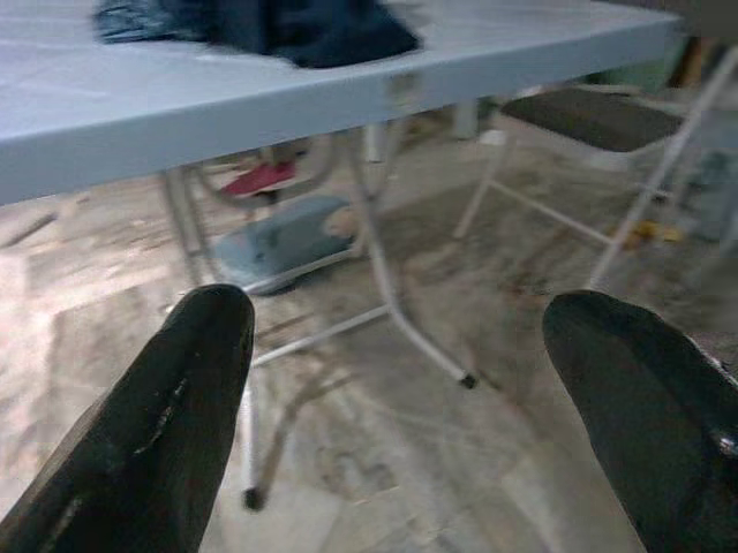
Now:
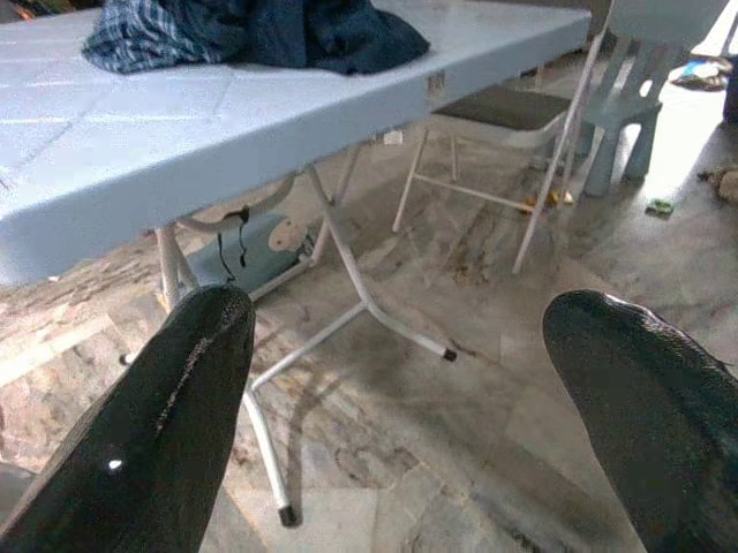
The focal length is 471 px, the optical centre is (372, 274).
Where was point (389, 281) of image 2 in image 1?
[432, 288]
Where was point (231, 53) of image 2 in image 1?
[202, 32]
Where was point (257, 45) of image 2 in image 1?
[225, 26]
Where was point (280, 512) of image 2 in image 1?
[245, 492]
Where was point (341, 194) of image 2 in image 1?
[381, 190]
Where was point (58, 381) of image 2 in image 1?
[109, 317]
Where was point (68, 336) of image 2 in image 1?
[130, 277]
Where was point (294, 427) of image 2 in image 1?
[288, 413]
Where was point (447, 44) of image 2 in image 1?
[450, 42]
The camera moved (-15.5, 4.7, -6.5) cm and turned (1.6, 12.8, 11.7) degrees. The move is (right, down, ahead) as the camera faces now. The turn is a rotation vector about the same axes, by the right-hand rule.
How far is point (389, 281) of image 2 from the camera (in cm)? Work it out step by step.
Match in image 1: (432, 288)
Lens distortion: small
Without the rotation = (432, 288) rotated by (-1.6, -12.8, -11.7) degrees = (330, 299)
Parallax in x = 330 - 389 = -59 px
Pixels from centre = 330 - 372 = -42 px
Depth = (focal length * move right - pixels from centre * move ahead) / parallax = (471 * (-15.5) - (-42) * (-6.5)) / (-59) = (-7300.5 - 273) / (-59) = -7573.5 / (-59) = 128.4 cm
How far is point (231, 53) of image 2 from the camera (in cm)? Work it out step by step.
Match in image 1: (202, 32)
Lens distortion: small
Without the rotation = (202, 32) rotated by (-1.6, -12.8, -11.7) degrees = (22, 74)
Parallax in x = 22 - 231 = -209 px
Pixels from centre = 22 - 372 = -350 px
Depth = (focal length * move right - pixels from centre * move ahead) / parallax = (471 * (-15.5) - (-350) * (-6.5)) / (-209) = (-7300.5 - 2275) / (-209) = -9575.5 / (-209) = 45.8 cm
